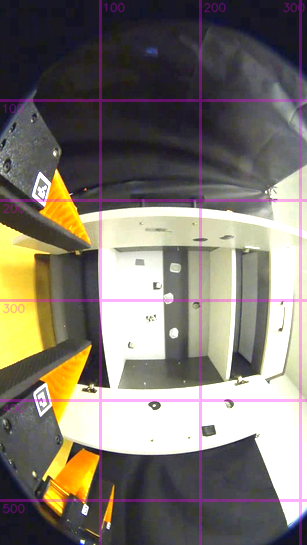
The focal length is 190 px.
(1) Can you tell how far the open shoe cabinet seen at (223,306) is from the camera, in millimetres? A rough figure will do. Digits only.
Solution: 260
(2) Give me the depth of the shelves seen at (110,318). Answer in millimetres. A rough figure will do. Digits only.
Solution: 255
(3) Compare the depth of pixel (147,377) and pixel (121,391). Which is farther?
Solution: pixel (147,377)
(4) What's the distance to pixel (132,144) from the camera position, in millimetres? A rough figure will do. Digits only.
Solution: 304
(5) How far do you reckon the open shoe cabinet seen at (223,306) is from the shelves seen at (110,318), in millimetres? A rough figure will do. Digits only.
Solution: 193
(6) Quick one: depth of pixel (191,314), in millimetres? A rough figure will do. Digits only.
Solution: 339
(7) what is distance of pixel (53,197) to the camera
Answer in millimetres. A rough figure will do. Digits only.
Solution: 83
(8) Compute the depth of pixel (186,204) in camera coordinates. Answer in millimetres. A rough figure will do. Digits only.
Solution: 403
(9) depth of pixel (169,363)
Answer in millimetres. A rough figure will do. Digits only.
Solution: 312
